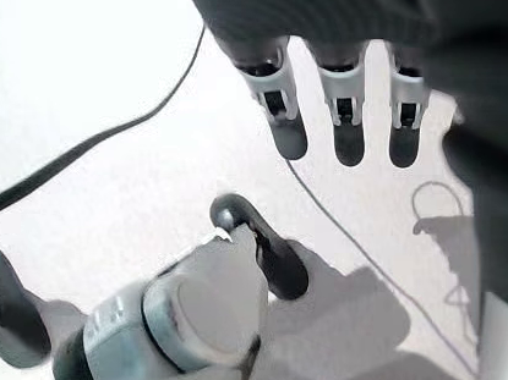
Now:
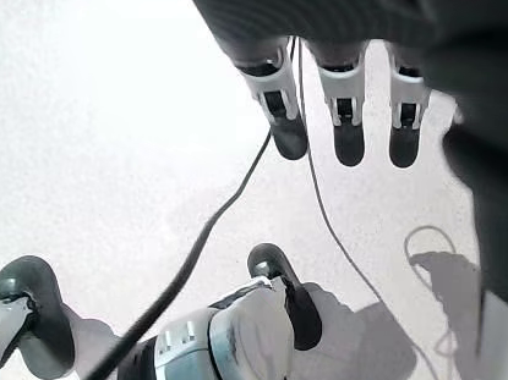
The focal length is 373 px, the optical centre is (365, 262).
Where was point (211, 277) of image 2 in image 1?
[176, 237]
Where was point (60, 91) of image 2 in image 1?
out of view
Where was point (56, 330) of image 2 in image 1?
[22, 316]
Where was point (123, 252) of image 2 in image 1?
[74, 223]
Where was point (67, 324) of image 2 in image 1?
[34, 309]
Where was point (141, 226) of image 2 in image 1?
[87, 192]
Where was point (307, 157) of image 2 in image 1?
hidden
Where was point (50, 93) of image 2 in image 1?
out of view
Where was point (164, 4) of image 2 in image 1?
out of view
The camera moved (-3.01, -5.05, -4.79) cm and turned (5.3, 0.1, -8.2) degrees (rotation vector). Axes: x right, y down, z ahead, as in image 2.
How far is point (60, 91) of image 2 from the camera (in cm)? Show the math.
Same point in image 1: out of view, so can't triangulate
Estimated depth: about 58.4 cm
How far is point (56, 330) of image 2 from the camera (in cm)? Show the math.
Same point in image 1: (22, 316)
Lens distortion: too large to triangulate
Estimated depth: about 60.9 cm
